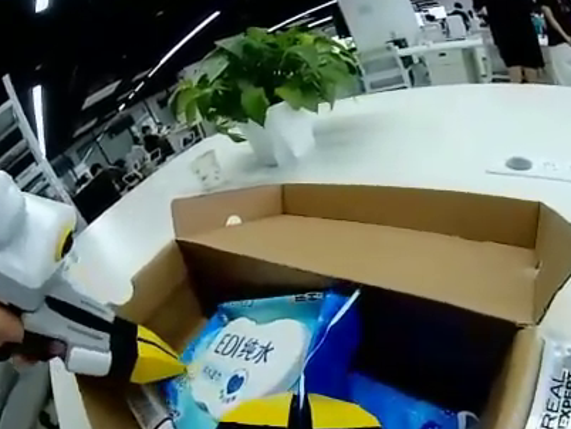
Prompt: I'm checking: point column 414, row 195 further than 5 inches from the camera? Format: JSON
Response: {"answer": true}

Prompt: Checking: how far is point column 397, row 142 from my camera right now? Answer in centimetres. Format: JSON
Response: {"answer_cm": 51.6}

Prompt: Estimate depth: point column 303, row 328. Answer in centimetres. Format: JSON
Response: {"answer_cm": 15.8}

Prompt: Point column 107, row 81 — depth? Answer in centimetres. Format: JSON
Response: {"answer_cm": 454.0}

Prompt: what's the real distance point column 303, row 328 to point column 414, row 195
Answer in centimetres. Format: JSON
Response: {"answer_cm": 17.2}

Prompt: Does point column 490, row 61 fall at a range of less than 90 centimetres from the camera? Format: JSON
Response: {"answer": false}

